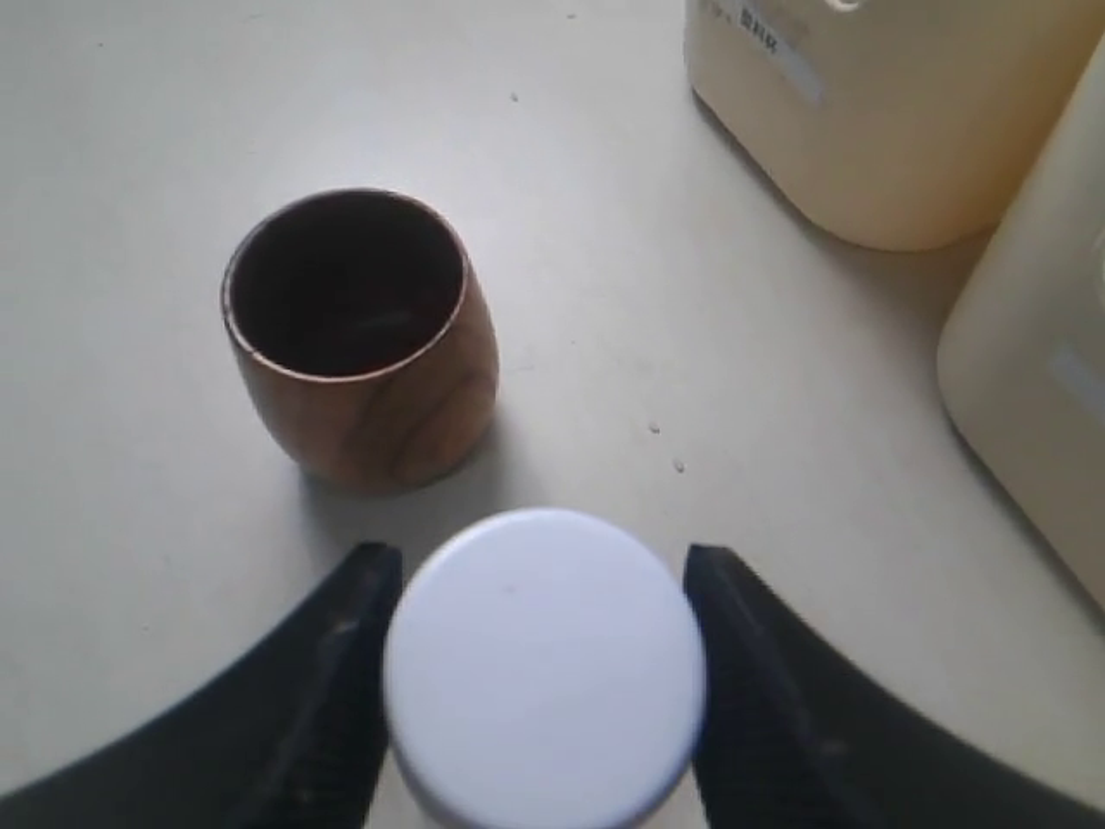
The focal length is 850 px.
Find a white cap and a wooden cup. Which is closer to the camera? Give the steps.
White cap: pixel (546, 664), depth ~ 9.2 cm
Wooden cup: pixel (358, 320), depth ~ 27.3 cm
Comparison: 9.2 < 27.3
Answer: white cap
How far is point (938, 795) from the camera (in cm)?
6.6
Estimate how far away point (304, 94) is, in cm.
38.6
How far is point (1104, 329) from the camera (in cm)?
21.0
